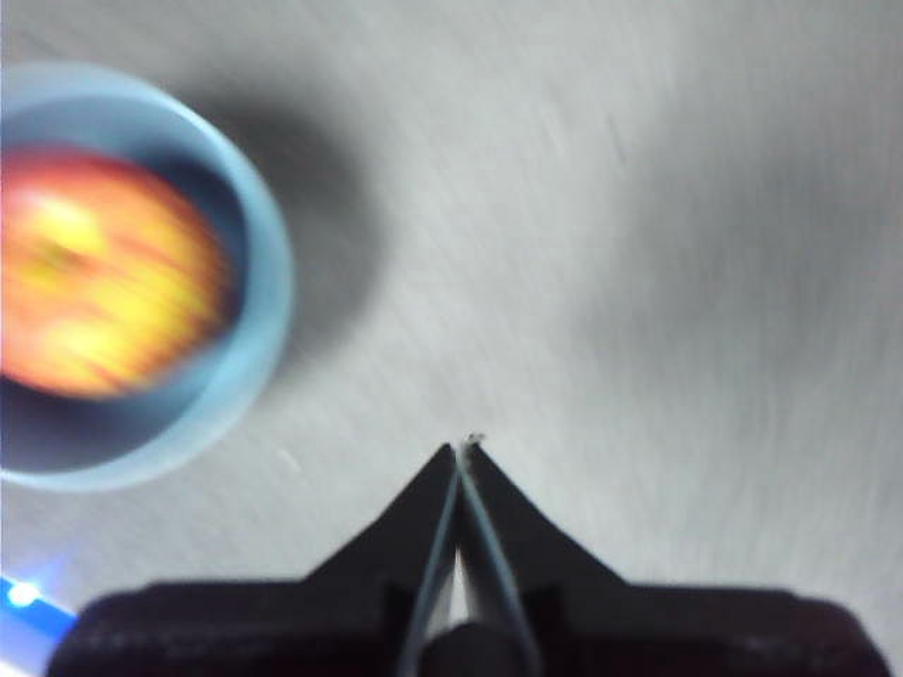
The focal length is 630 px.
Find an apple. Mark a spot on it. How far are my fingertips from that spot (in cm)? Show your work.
Where the fingertips would meet: pixel (462, 459), depth ≈ 13.4 cm
Apple: pixel (117, 275), depth ≈ 17.4 cm
Forward = object depth - fingertip depth = 17.4 - 13.4 = 4.0 cm
Right of the fingertips ≈ -9.4 cm
Down from the fingertips ≈ -4.2 cm
Straight-line distance = √(forward² + right² + down²) = √(4.0² + (-9.4)² + (-4.2)²) = 11.0 cm
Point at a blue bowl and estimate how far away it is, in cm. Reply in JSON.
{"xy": [67, 444], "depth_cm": 20.0}
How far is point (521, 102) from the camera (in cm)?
23.8
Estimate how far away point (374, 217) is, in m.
0.238
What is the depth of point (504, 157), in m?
0.238
